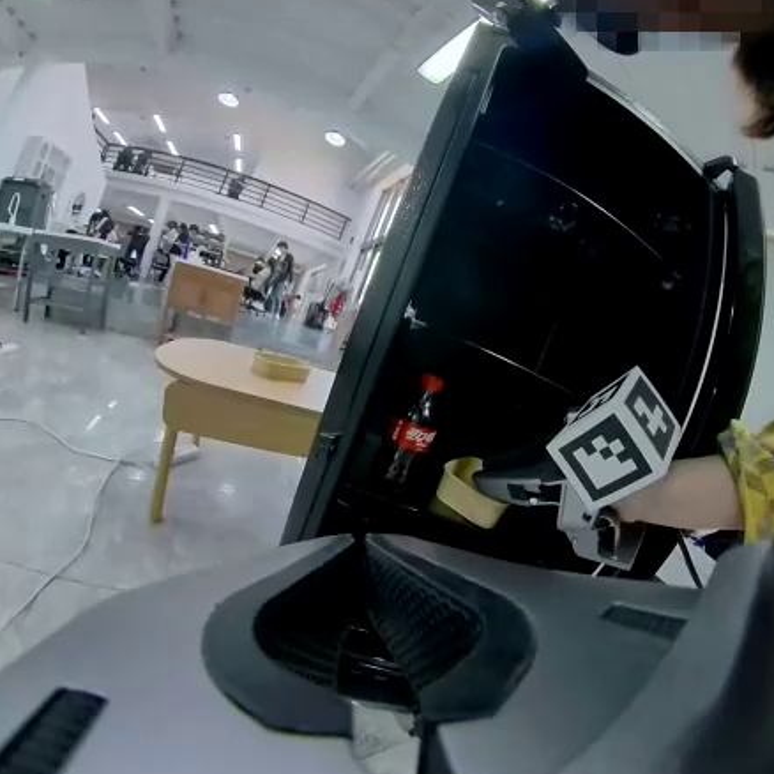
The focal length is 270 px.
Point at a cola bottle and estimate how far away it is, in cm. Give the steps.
Position in the image: (410, 433)
Opposite edges: (390, 484), (438, 377)
Apparent size = sqrt((438 - 390)^2 + (484 - 377)^2) = 117 px
Physical size: about 15.0 cm
Depth = focal length * physical size / apparent size = 270 * 15.0 / 117 = 34.6 cm
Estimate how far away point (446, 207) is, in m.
0.180
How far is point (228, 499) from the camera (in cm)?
79.5
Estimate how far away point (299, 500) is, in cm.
25.0
